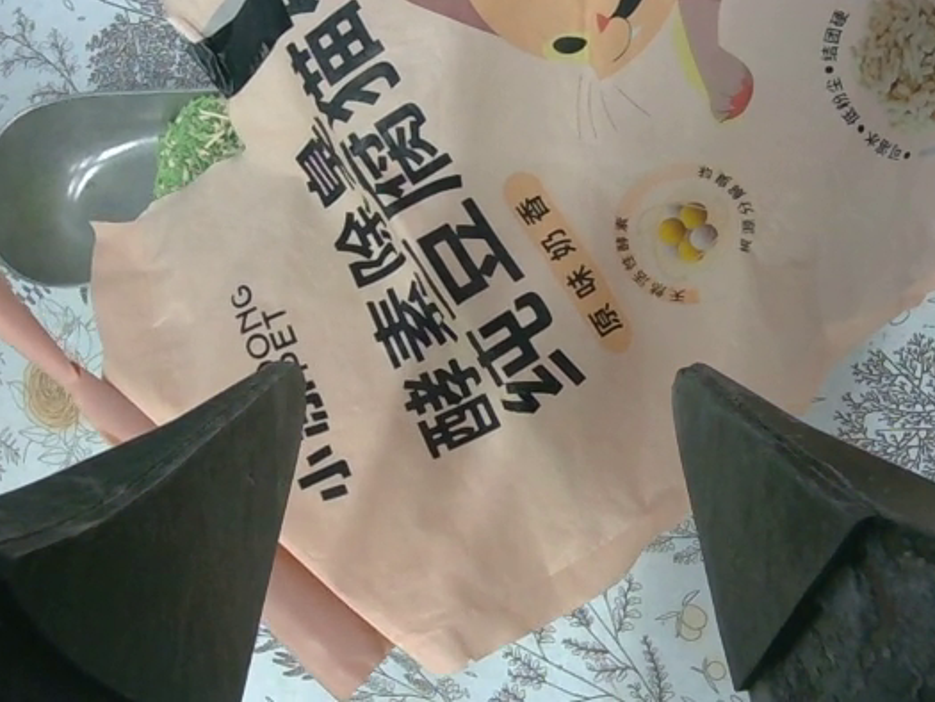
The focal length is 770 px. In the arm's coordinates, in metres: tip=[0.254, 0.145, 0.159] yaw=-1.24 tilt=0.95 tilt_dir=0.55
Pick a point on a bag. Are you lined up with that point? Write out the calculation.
Bag: pixel (654, 106)
Spot straight below the gripper: (547, 363)
Offset right in the image ≈ 0.027 m
Offset up in the image ≈ 0.067 m
Image right, in the arm's axes = (cos(yaw), sin(yaw)) = (cos(-1.24), sin(-1.24)) = (0.325, -0.946)
Image up, in the arm's axes = (-sin(yaw), cos(yaw)) = (0.946, 0.325)
Move = offset right × image right + offset up × image up = 0.027 × (0.325, -0.946) + 0.067 × (0.946, 0.325) = (0.072, -0.004) m
Goal = tip + move = (0.254, 0.145) + (0.072, -0.004) = (0.326, 0.141) m
Length of the move = √(0.072² + (-0.004)²) = 0.072 m
Lined up (within 0.02 m)? 0.072 ≥ 0.02, so no
